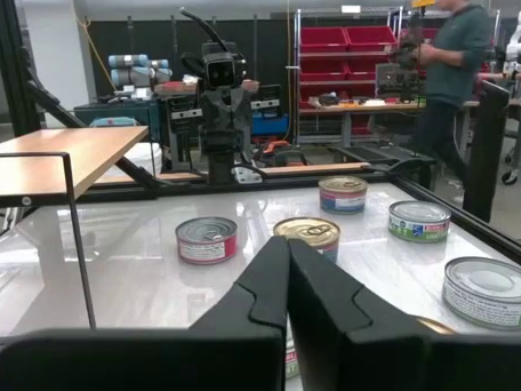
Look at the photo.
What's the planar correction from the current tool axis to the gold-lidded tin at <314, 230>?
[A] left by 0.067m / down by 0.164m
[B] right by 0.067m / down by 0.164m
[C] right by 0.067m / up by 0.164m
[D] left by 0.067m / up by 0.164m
[B]
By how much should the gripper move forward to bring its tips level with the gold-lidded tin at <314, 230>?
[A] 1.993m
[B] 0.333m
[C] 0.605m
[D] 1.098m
[B]
